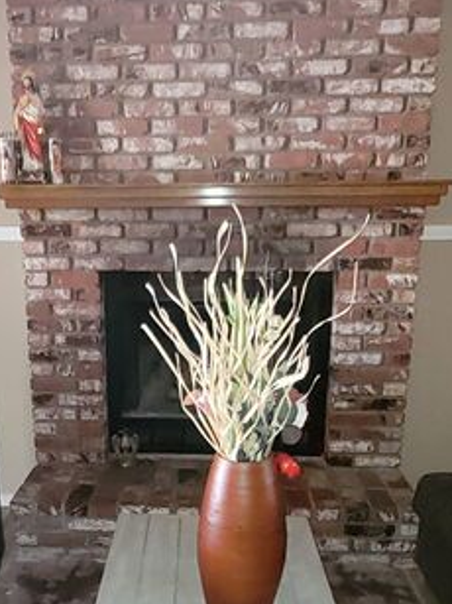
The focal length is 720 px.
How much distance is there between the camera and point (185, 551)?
6.49 ft

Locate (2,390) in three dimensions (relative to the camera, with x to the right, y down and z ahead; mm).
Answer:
(-1107, 442, 3474)

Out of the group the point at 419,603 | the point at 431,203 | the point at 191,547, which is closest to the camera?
the point at 191,547

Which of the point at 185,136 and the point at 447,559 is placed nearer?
the point at 447,559

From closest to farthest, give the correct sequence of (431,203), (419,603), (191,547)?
(191,547) < (419,603) < (431,203)

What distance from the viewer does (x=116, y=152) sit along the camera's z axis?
125 inches

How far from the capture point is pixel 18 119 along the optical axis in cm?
304

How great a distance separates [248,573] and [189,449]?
73.3 inches

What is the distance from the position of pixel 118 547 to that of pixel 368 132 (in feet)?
6.64

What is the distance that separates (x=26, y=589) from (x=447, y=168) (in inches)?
98.5

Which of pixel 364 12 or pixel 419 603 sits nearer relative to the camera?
pixel 419 603

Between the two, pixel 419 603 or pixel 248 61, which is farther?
pixel 248 61

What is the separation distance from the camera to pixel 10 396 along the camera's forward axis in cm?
347

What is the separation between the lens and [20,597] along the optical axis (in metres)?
2.50

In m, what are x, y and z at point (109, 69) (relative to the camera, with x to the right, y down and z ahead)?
(-0.49, -0.94, 3.13)

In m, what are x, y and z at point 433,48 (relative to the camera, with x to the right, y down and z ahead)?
(0.82, -0.99, 3.12)

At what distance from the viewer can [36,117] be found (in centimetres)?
302

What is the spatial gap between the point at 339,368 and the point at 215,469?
1.79m

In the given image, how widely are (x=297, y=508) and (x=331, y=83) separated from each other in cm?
173

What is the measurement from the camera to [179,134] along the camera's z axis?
3.16 m

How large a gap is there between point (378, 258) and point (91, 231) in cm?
124

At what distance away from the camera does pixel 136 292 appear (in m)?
3.27

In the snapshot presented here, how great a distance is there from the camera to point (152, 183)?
9.70ft
